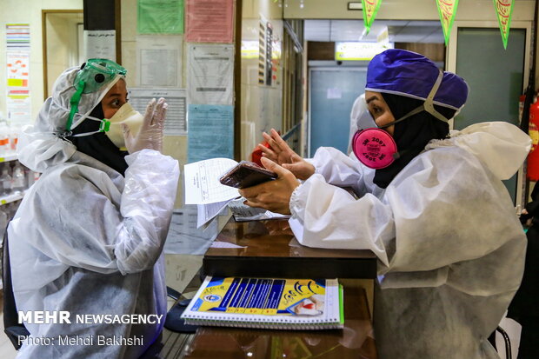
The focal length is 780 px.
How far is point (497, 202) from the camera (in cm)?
154.2
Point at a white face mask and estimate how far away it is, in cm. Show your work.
Position in the image: (126, 119)
Edges: (113, 142), (133, 109)
Size in the image = √((133 - 113)² + (142 - 109)²) = 39 px
Physical size ≈ 10.0 cm
Depth = focal length · physical size / size in the image = 780 · 10.0 / 39 = 200.0 cm
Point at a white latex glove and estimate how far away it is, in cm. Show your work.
Position in the image: (148, 129)
Edges: (129, 153), (164, 102)
Size in the image = √((164 - 129)² + (153 - 102)²) = 62 px
Physical size ≈ 16.0 cm
Depth = focal length · physical size / size in the image = 780 · 16.0 / 62 = 201.3 cm
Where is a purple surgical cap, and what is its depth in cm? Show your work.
Position in the image: (414, 78)
Edges: (369, 64), (467, 94)
Size in the image = √((467 - 369)² + (94 - 64)²) = 102 px
Physical size ≈ 22.4 cm
Depth = focal length · physical size / size in the image = 780 · 22.4 / 102 = 171.3 cm
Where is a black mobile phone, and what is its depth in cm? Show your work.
Position in the image: (247, 176)
Edges: (219, 179), (276, 173)
Size in the image = √((276 - 219)² + (179 - 173)²) = 57 px
Physical size ≈ 11.5 cm
Depth = focal length · physical size / size in the image = 780 · 11.5 / 57 = 157.4 cm
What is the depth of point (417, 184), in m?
1.557
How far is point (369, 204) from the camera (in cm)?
154.6
